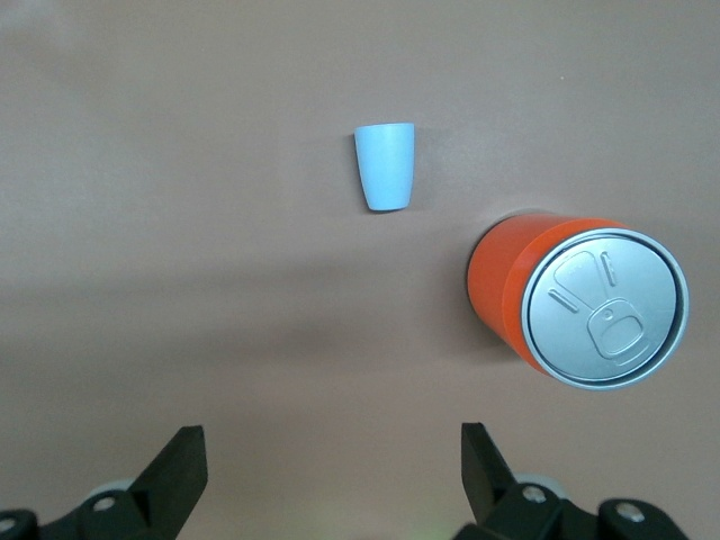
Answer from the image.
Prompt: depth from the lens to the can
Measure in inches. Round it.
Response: About 17 inches

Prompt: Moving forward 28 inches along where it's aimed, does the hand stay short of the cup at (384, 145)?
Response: No

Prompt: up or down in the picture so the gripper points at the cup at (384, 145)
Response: Up

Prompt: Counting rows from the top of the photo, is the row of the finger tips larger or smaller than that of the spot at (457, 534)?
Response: Smaller

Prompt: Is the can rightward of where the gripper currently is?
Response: Yes

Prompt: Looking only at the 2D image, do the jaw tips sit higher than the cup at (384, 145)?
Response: No

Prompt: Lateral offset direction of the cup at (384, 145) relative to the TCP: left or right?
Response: Right

